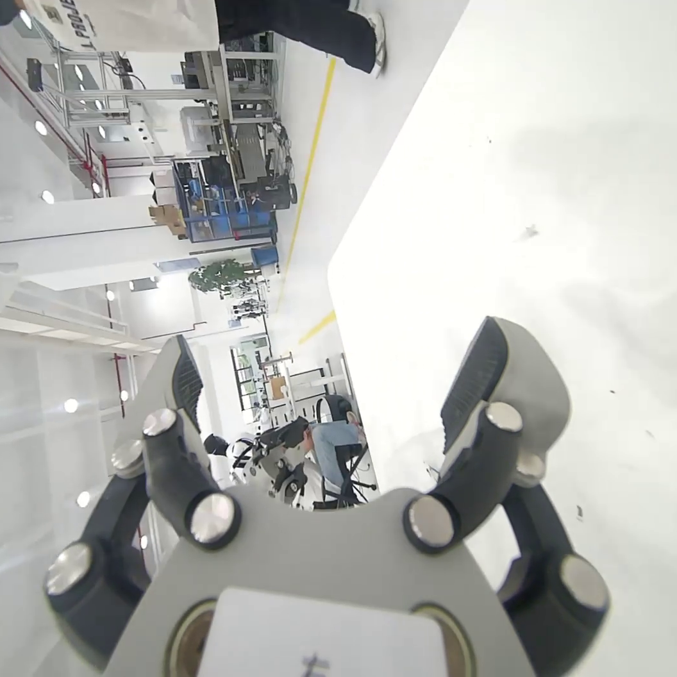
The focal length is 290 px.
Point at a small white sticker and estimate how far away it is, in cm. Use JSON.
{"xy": [261, 633], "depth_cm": 4.4}
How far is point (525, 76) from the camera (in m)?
0.181
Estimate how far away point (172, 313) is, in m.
6.507
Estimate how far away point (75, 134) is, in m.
5.049
